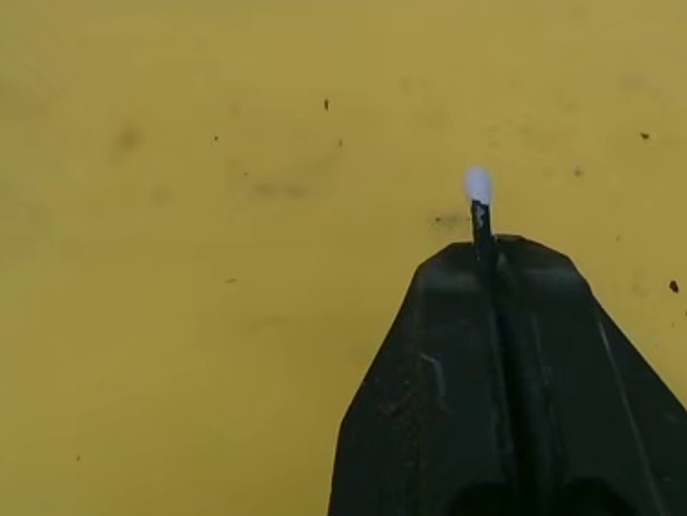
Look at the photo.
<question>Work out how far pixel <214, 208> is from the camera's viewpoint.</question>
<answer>Looks like 0.129 meters.</answer>
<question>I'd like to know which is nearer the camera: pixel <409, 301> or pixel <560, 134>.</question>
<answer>It looks like pixel <409, 301> is nearer.</answer>
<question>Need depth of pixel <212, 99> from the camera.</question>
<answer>Its depth is about 0.140 meters.</answer>
